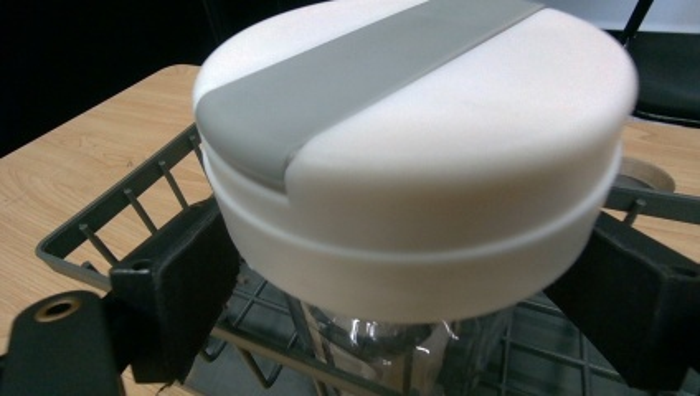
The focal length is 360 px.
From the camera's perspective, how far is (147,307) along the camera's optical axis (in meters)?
0.061

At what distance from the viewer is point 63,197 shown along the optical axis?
303 mm

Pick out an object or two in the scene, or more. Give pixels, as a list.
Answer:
- wide white lid (413, 157)

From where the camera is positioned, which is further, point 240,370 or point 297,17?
point 240,370

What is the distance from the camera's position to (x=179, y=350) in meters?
0.065

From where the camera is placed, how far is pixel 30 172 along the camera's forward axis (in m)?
0.335

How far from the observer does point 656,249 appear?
0.064 m

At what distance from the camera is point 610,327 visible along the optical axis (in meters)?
0.068

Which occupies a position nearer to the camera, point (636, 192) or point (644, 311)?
point (644, 311)

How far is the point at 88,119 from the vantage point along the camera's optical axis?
0.404 m

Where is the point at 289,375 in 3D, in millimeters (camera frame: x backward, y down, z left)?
(-170, 85, 28)

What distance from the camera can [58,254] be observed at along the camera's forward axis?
123 millimetres

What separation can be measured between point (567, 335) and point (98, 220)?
20.5 cm

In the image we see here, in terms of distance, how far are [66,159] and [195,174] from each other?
0.147 m

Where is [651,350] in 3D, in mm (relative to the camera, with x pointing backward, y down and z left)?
(-61, 26, -52)

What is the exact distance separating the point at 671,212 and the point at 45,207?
1.302 ft

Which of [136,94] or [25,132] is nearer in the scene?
[136,94]
